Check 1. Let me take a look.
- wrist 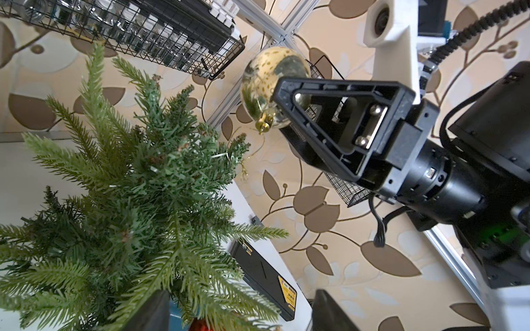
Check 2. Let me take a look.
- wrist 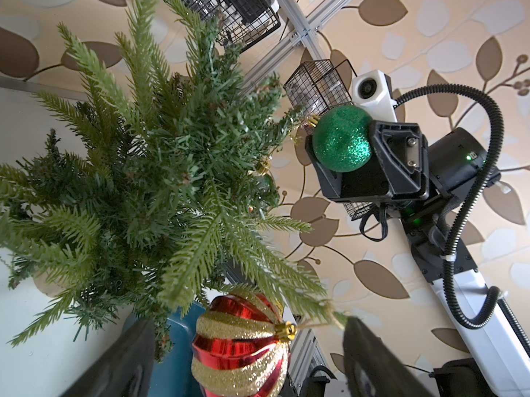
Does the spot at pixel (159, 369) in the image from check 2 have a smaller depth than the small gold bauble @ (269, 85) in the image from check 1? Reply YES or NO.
NO
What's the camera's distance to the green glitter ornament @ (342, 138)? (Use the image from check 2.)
23.3 centimeters
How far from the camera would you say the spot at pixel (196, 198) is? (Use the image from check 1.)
19.0 centimeters
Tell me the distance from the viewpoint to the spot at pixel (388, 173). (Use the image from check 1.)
17.7 centimeters
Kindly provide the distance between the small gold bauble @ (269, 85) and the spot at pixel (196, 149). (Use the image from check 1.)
7.3 centimeters
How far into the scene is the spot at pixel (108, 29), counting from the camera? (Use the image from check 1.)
24.4 centimeters
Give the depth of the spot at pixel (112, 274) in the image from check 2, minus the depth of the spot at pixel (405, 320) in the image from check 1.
-49.1 centimeters
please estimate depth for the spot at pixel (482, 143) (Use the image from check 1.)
20.3 centimeters
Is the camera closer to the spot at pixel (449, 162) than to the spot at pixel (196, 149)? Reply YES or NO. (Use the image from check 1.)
NO
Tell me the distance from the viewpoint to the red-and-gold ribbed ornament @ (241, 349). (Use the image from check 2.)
15.9 centimeters
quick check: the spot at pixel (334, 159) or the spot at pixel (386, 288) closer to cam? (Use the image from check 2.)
the spot at pixel (334, 159)
